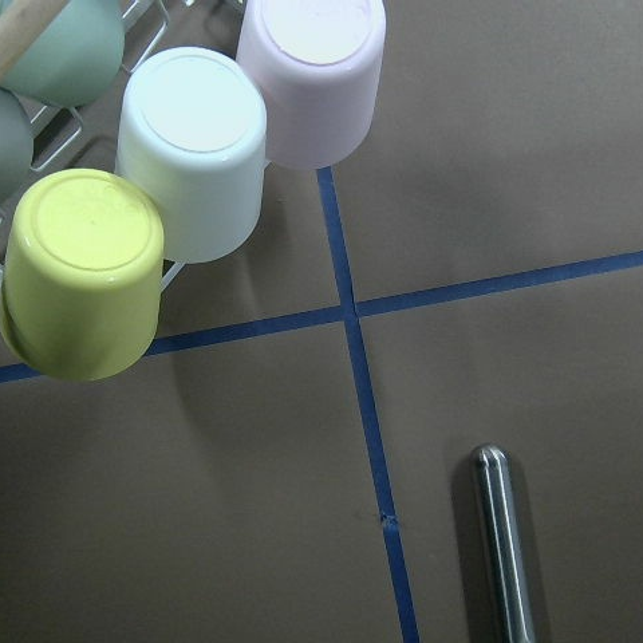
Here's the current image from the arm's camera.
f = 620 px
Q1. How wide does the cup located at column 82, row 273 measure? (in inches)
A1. Best guess: 2.4 in.

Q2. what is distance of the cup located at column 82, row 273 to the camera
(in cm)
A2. It's 23.8 cm away.

